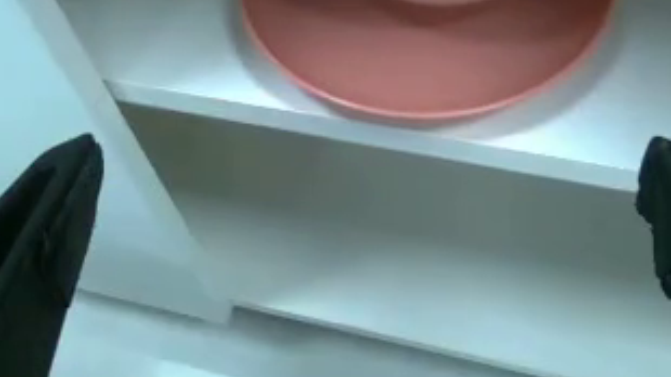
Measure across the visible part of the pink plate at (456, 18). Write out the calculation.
Real size ≈ 15.5 cm
Opposite edges: (244, 1), (602, 31)
Apparent size = √((602 - 244)² + (31 - 1)²) = 359 px
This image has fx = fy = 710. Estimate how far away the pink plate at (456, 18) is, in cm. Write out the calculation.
Depth = focal length × real size / apparent size = 710 × 15.5 / 359 = 30.7 cm
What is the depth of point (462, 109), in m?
0.283
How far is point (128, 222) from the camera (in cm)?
42.2
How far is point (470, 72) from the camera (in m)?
0.289
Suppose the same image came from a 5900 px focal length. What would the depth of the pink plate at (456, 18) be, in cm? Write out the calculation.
Depth = focal length × real size / apparent size = 5900 × 15.5 / 359 = 254.7 cm
